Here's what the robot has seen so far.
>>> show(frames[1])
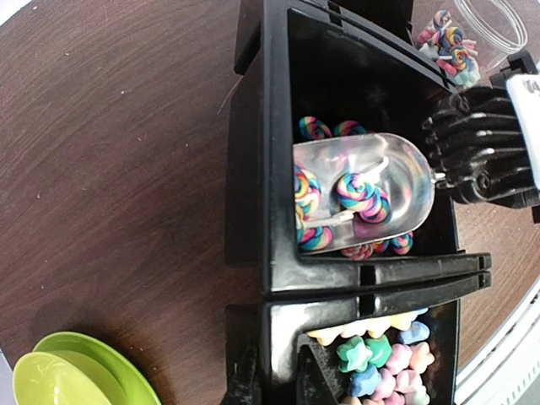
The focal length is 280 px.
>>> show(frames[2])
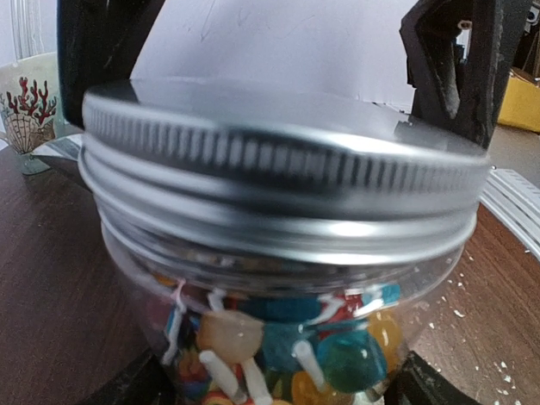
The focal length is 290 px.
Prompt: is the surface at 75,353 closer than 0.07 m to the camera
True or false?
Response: False.

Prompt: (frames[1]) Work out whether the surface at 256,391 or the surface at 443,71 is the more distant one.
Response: The surface at 443,71, by depth.

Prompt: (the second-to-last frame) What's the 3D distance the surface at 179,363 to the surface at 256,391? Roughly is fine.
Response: They're about 0.18 m apart.

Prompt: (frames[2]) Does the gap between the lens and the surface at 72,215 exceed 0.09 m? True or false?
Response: True.

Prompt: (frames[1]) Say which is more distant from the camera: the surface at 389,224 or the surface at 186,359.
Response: The surface at 186,359.

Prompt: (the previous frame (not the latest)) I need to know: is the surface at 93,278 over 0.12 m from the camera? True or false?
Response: True.

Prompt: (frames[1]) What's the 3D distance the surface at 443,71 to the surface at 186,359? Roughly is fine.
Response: About 0.29 m, straight-line.

